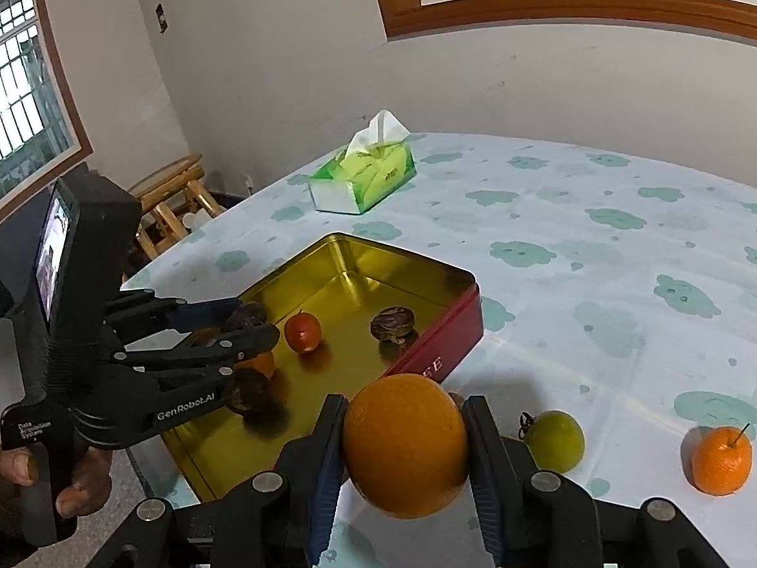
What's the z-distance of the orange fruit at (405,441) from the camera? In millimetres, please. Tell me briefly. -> Its depth is about 94 mm.
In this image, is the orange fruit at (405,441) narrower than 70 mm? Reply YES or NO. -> YES
